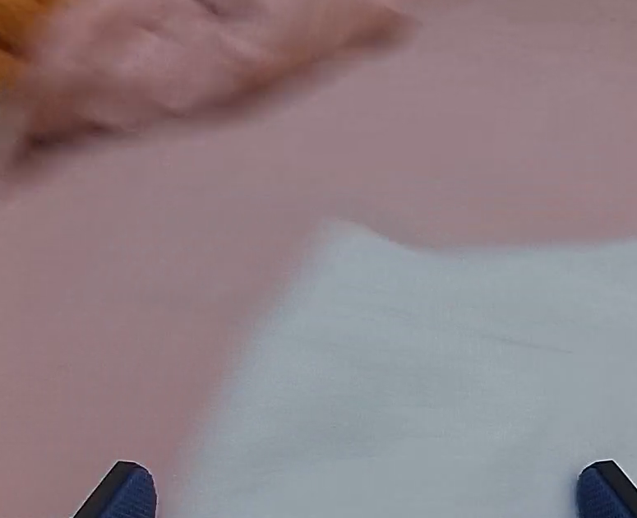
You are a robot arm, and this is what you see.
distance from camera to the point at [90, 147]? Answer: 413mm
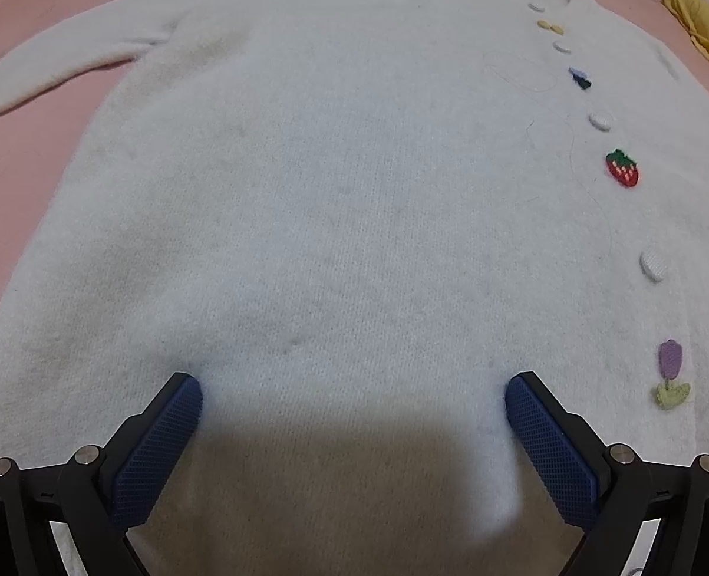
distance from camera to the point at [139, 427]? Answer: 72mm
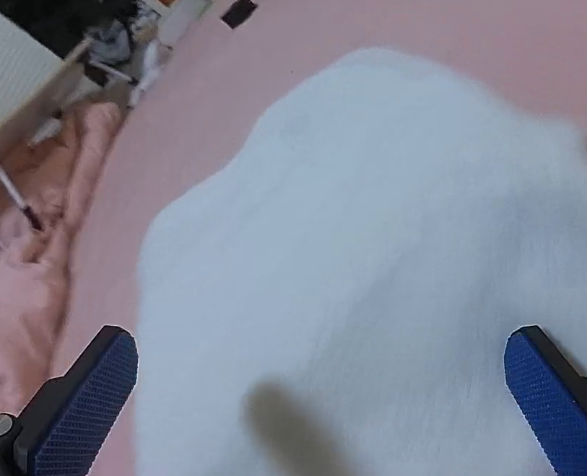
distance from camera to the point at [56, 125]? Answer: 1197mm
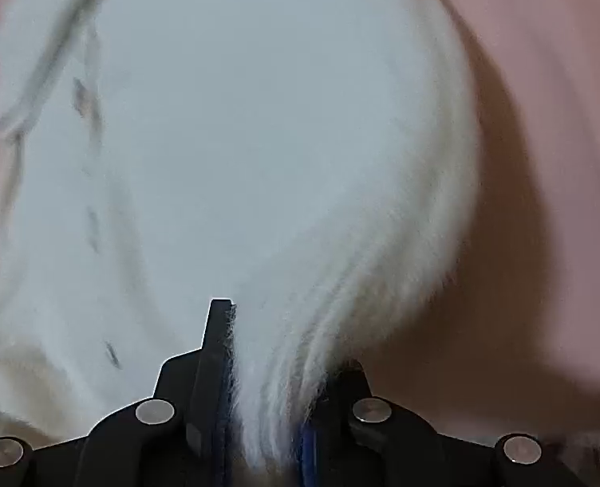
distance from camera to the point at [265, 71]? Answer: 171mm
